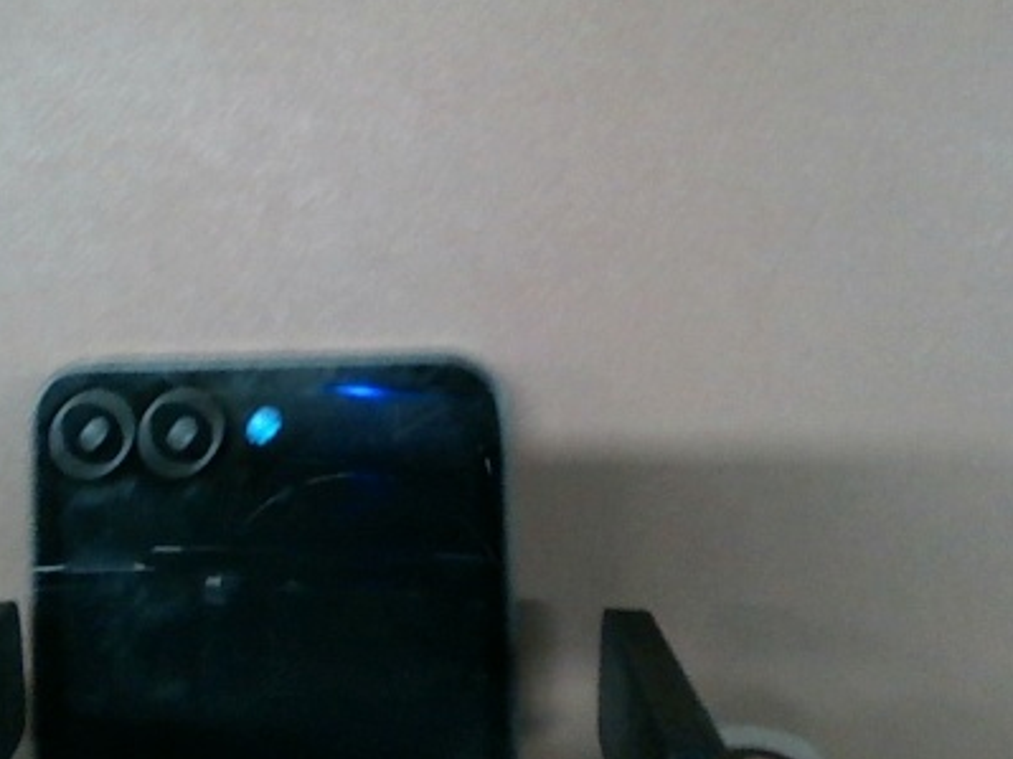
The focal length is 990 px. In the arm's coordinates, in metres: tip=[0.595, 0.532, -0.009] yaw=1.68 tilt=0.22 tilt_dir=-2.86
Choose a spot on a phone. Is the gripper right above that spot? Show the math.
Phone: pixel (275, 541)
Spot straight below the gripper: (320, 633)
Error right in the image ~ -0.005 m
Error up in the image ~ 0.018 m
Image right, in the arm's axes = (cos(yaw), sin(yaw)) = (cos(1.68), sin(1.68)) = (-0.109, 0.994)
Image up, in the arm's axes = (-sin(yaw), cos(yaw)) = (-0.994, -0.109)
Move = error right * image right + error up * image up = -0.005 * (-0.109, 0.994) + 0.018 * (-0.994, -0.109) = (-0.017, -0.007) m
New position = tip + move = (0.595, 0.532) + (-0.017, -0.007) = (0.578, 0.525) m
Length of the move = sqrt((-0.017)**2 + (-0.007)**2) = 0.018 m
Lined up (within 0.02 m)? 0.018 < 0.02, so yes
